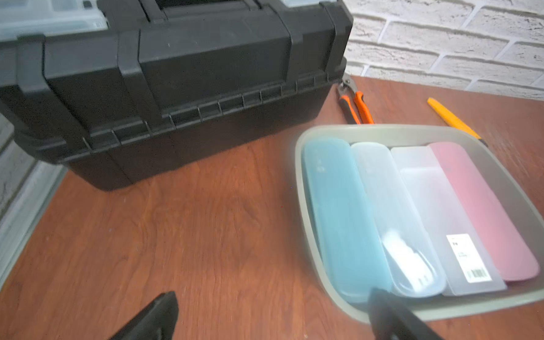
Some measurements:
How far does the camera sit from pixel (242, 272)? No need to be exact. 27 cm
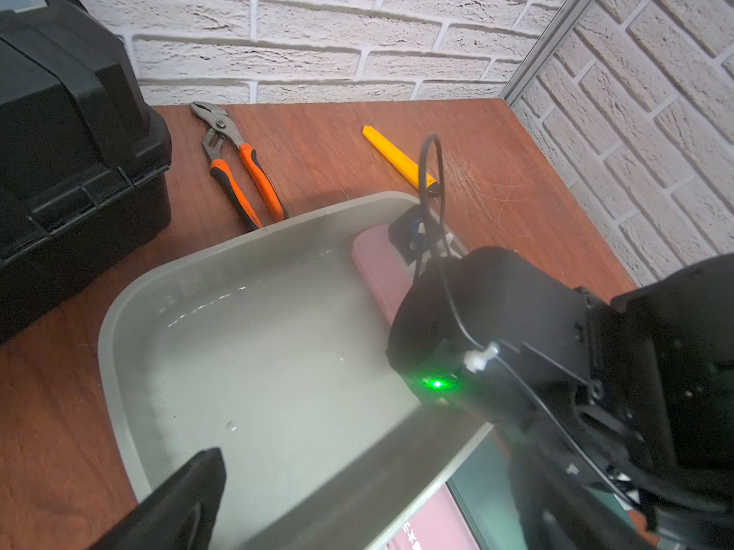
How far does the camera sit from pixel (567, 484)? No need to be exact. 7 cm
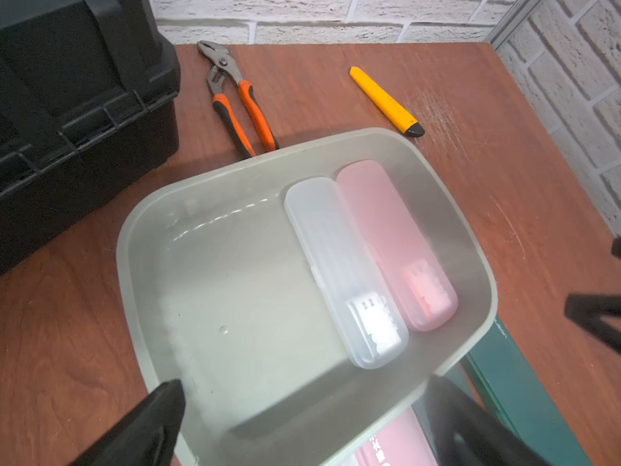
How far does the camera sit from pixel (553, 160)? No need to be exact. 53 cm
